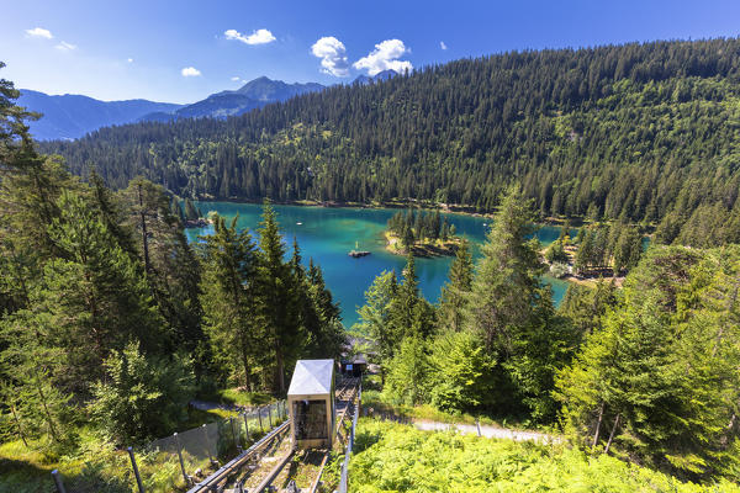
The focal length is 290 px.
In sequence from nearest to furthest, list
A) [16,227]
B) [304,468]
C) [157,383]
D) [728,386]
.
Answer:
[304,468] → [157,383] → [728,386] → [16,227]

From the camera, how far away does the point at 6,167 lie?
639 inches

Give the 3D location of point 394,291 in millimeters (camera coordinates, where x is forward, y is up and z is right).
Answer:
(31969, -4919, 2628)

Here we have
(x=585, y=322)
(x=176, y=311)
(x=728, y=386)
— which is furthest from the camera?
(x=585, y=322)

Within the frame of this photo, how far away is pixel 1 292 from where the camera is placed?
43.3 ft

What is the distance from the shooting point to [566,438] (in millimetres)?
12766

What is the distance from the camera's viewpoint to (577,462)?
7785mm

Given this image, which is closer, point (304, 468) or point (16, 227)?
point (304, 468)

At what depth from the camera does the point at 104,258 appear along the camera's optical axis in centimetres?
1323

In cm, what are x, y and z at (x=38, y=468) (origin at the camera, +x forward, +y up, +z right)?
(851, -647, -963)

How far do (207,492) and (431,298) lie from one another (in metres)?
55.3

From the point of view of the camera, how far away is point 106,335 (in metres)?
13.6

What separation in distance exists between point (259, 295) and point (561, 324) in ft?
55.2

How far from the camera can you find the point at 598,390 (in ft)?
39.0

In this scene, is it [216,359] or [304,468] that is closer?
[304,468]

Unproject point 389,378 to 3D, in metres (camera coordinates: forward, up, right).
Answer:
(21.45, -9.72, 1.40)

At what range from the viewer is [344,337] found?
37.0 metres

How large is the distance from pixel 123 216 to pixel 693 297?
41152mm

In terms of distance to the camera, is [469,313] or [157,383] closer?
[157,383]

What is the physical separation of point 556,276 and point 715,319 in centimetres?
6249

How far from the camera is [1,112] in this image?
12.2m

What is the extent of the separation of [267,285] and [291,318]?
274 centimetres

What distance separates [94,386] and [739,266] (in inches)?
1202
